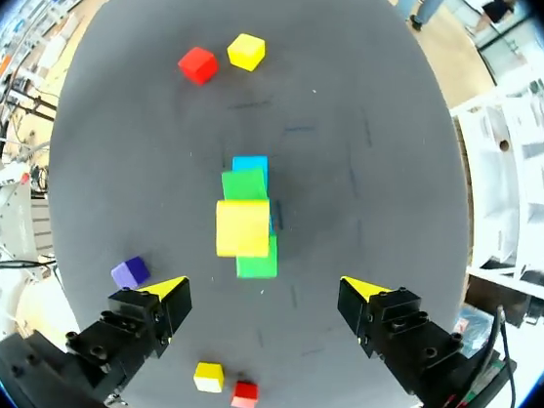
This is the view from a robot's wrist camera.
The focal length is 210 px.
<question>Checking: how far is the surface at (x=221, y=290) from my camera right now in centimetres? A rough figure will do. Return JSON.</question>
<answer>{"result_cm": 20}</answer>
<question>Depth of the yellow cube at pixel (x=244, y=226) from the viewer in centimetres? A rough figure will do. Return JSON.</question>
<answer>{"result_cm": 11}</answer>
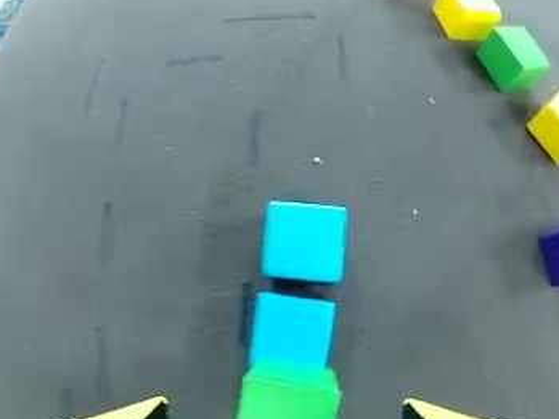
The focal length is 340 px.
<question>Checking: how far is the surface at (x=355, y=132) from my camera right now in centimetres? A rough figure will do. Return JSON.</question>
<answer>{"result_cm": 17}</answer>
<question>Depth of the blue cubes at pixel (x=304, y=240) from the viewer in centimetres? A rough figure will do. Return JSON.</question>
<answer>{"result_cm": 13}</answer>
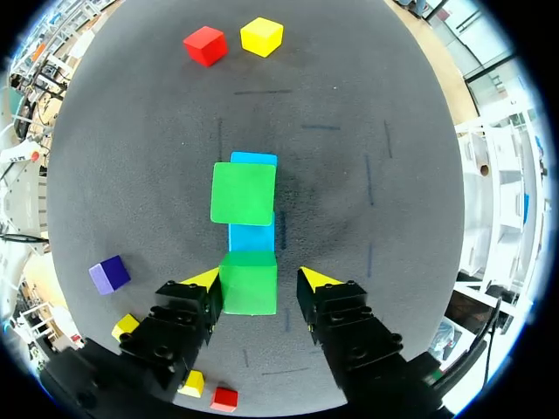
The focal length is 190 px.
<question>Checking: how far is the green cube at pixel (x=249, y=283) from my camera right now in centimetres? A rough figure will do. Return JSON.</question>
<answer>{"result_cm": 9}</answer>
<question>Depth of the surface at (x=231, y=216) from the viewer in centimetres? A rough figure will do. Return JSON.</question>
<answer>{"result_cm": 9}</answer>
